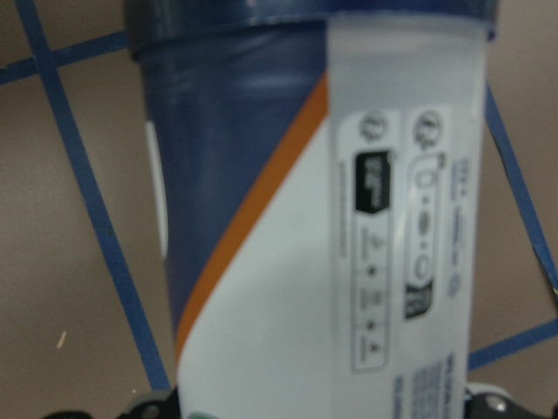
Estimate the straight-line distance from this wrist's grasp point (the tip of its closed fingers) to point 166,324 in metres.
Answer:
0.101

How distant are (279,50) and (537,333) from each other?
260mm

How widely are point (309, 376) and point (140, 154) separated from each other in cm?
18.1

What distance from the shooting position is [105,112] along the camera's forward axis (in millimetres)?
229

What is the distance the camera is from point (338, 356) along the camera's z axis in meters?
0.086

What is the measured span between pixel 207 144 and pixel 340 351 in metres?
0.051

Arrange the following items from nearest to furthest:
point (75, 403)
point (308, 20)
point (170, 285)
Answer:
point (308, 20) < point (170, 285) < point (75, 403)

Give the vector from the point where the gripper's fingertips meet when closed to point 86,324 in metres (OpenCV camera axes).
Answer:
(-0.118, 0.004, 0.061)

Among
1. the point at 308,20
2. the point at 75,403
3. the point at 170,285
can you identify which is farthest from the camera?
the point at 75,403

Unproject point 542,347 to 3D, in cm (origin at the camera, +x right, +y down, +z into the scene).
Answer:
(16.3, 8.5, 25.0)

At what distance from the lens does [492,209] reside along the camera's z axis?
0.251 metres

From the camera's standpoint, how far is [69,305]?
0.726ft

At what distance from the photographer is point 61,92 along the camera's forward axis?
0.227 meters

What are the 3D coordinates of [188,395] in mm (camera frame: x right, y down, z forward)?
(-21, 43, 94)

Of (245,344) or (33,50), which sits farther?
(33,50)

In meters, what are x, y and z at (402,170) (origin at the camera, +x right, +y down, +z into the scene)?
(0.026, -0.008, 0.085)

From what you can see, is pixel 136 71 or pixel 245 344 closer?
pixel 245 344

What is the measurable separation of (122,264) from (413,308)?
17.7cm

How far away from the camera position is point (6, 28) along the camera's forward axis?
22.6cm

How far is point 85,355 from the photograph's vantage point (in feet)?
0.724

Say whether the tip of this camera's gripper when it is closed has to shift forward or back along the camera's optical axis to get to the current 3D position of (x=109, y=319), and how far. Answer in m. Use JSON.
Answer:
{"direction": "forward", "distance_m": 0.063}

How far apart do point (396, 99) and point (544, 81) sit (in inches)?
9.42

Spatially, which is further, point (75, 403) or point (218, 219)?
point (75, 403)

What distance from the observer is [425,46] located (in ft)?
0.276

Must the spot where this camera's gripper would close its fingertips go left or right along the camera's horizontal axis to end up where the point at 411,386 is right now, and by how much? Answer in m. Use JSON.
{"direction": "right", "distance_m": 0.020}

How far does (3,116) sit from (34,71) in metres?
0.030

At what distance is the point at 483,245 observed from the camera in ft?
0.816
